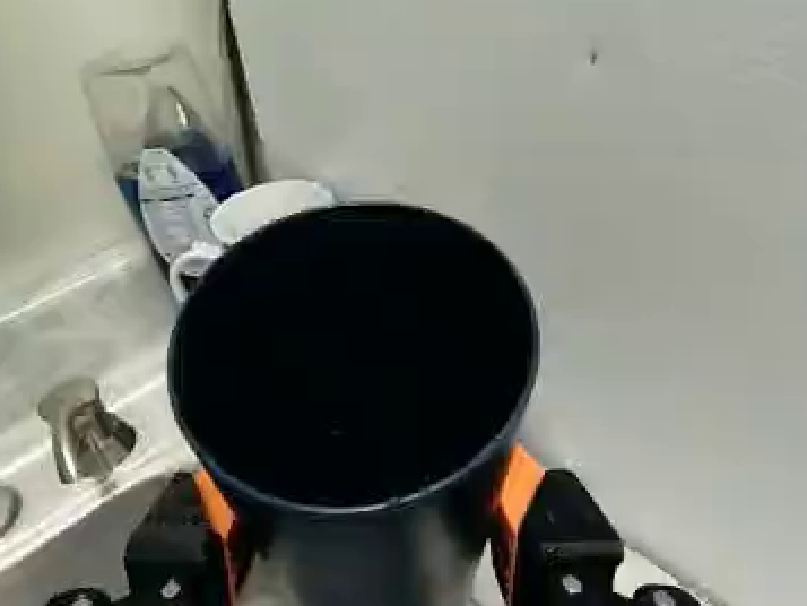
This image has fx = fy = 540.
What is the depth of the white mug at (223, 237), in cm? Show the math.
Real size: about 12.2 cm
Edges: (170, 272), (310, 181)
Size in the image = sqrt((310 - 170)^2 + (272 - 181)^2) = 167 px
Distance = focal length * real size / size in the image = 540 * 12.2 / 167 = 39.4 cm
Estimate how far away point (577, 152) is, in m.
0.229
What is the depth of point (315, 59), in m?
0.334
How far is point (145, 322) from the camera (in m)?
0.487
